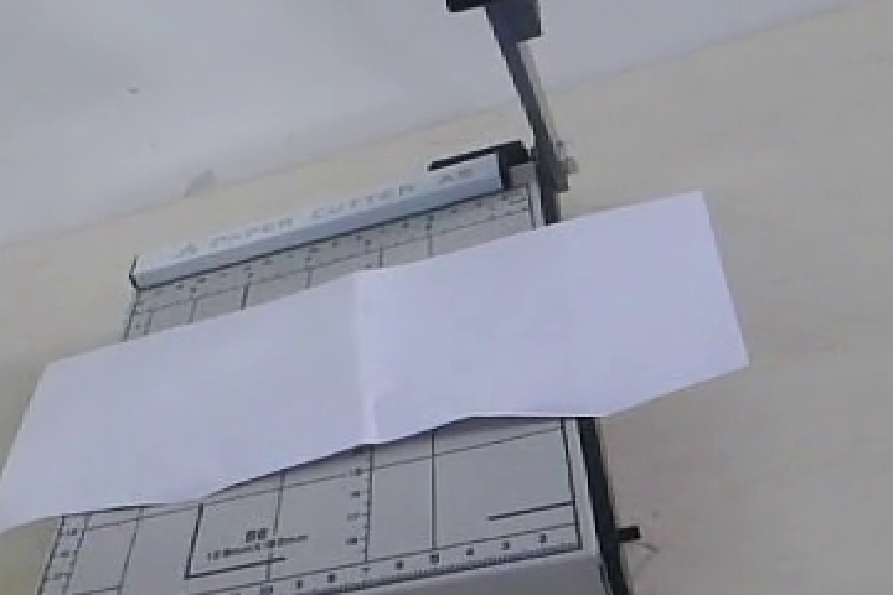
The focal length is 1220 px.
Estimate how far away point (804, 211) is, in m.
0.46
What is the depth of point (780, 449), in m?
0.37
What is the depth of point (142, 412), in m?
0.44
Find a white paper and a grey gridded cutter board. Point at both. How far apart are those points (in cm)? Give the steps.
White paper: at (594, 316), depth ~ 39.5 cm
Grey gridded cutter board: at (450, 539), depth ~ 33.9 cm
Offset in the image plane ~ 8.4 cm
Depth offset = 39.5 - 33.9 = 5.6 cm
Distance = sqrt(offset in the image plane**2 + depth offset**2) = sqrt(8.4**2 + 5.6**2) = 10.1 cm
